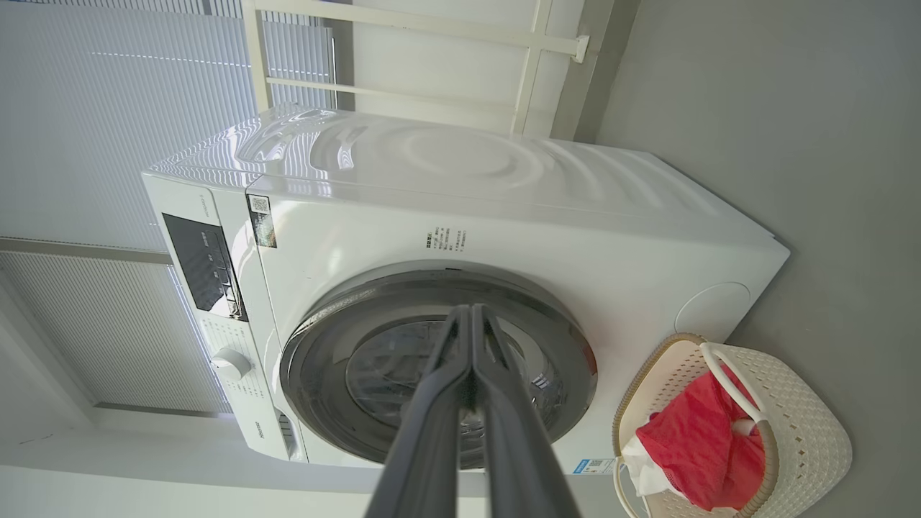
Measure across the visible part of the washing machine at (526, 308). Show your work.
Real span ~ 78.5 cm
Edge pixels: (177, 270), (731, 331)
Span in pixels = sqrt((731 - 177)**2 + (331 - 270)**2) = 557 px
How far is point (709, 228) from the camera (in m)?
0.474
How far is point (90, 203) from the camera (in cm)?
136.0
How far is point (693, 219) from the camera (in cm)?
49.5
